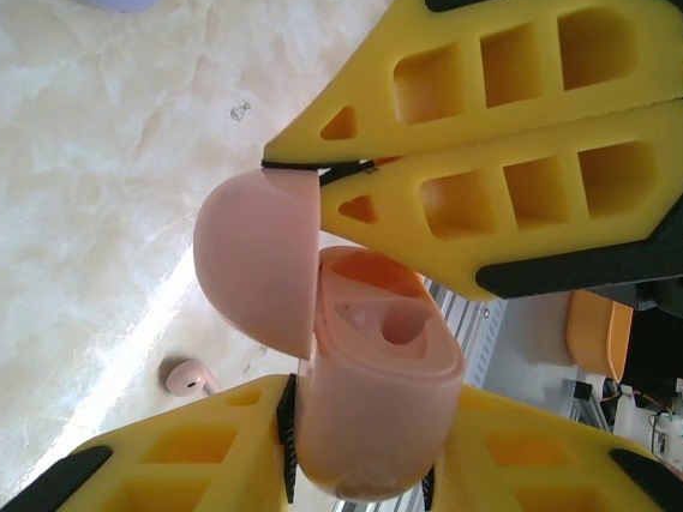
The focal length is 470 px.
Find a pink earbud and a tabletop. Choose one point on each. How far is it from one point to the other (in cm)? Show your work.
Pink earbud: pixel (187, 378), depth: about 21.1 cm
Tabletop: pixel (101, 176), depth: about 18.7 cm
Offset in the image plane: about 9.2 cm
Depth offset = 21.1 - 18.7 = 2.4 cm
Distance = sqrt(offset in the image plane^2 + depth offset^2) = sqrt(9.2^2 + 2.4^2) = 9.5 cm
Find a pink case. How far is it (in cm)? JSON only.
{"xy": [377, 380], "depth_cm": 5.7}
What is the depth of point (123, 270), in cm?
19.5
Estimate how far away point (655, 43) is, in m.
0.064
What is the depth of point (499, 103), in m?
0.077
